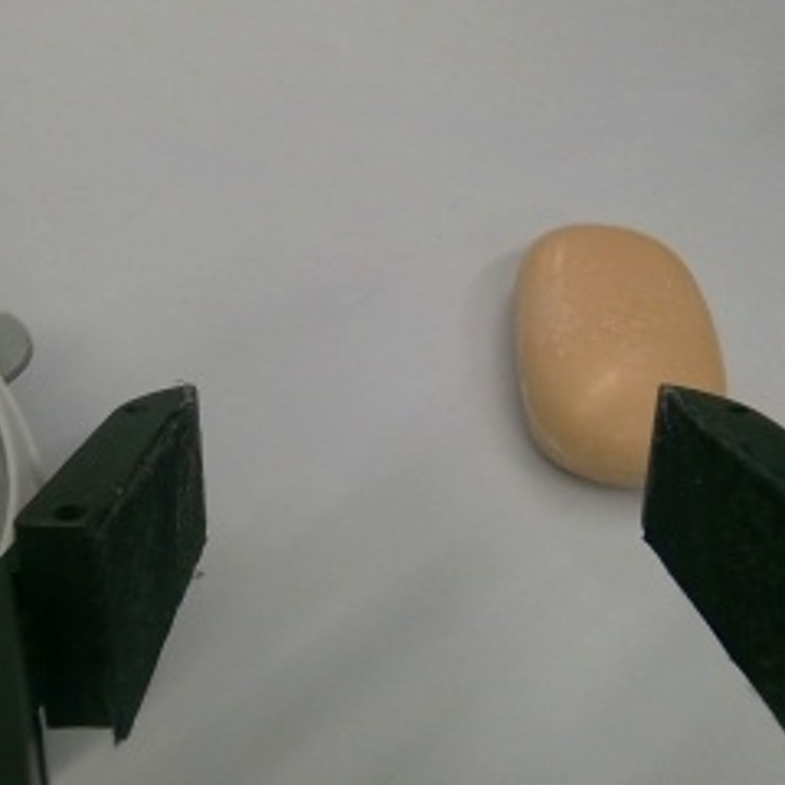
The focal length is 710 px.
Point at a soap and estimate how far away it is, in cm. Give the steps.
Location: (619, 348)
Edges: (515, 356), (721, 356)
Size in pixels = 721 - 515 = 206 px
Actual size ≈ 5.5 cm
Depth = focal length * actual size / size in pixels = 710 * 5.5 / 206 = 19.0 cm
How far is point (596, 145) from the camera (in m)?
0.28
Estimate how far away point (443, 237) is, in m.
0.25
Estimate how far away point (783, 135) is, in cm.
29.6
